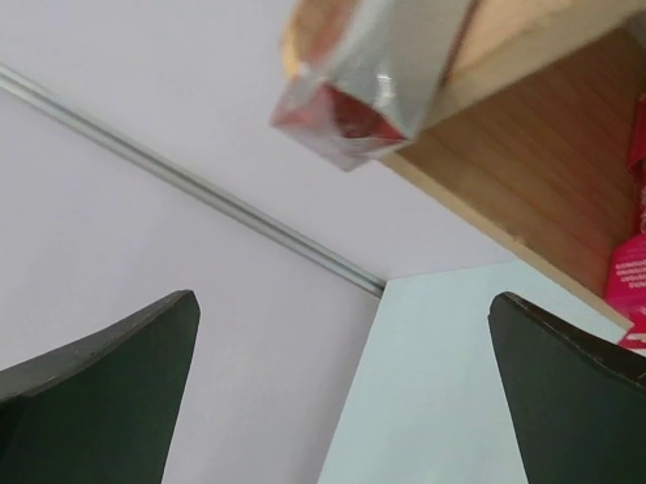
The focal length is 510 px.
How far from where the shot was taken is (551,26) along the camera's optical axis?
145 mm

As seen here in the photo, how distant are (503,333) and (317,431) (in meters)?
0.876

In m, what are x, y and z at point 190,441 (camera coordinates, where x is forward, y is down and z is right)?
(0.844, 0.329, -0.217)

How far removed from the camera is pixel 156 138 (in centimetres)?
81.7

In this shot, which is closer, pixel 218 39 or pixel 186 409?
pixel 218 39

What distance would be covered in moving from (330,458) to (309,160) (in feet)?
1.751

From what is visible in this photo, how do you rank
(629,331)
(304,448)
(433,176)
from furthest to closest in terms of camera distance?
1. (304,448)
2. (629,331)
3. (433,176)

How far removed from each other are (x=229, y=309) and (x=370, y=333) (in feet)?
0.911

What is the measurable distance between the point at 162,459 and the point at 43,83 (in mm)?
825

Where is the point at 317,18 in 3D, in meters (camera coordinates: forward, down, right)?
(0.225, -0.099, -0.002)

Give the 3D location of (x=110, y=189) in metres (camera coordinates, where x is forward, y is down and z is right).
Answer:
(0.849, -0.086, -0.348)

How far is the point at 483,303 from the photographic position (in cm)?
76.1

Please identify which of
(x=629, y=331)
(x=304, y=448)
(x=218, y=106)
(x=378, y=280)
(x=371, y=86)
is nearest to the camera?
(x=371, y=86)

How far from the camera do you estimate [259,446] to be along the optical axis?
89.4 centimetres

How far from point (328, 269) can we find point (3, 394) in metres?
0.927

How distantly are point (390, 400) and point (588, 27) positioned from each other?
0.768 meters

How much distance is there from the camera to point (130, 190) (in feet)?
2.833

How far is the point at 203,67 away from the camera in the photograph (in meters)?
0.598

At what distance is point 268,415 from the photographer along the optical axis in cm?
91.1

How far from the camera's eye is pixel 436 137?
0.249m

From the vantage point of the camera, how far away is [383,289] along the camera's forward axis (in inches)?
40.90

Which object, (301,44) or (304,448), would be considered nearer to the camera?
(301,44)

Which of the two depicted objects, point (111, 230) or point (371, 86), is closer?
point (371, 86)
